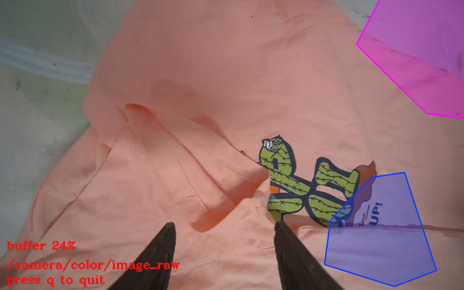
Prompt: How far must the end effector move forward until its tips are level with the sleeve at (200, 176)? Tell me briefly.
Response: Roughly 8.2 cm.

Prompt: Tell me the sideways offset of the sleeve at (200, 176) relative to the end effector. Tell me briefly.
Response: Best guess: 2.6 cm to the left.

